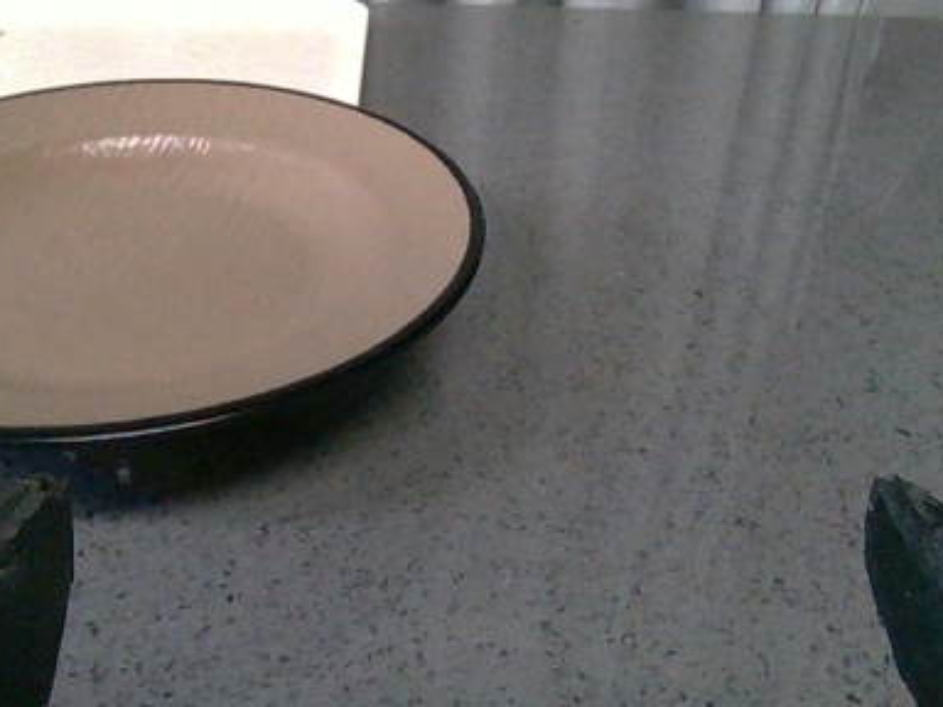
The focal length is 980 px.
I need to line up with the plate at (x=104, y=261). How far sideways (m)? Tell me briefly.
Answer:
It comes to 0.099 metres to the left.
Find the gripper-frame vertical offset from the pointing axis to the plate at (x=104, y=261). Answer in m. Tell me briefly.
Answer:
Go 0.090 metres down.
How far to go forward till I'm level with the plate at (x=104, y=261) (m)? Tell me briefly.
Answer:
Close to 0.218 metres.
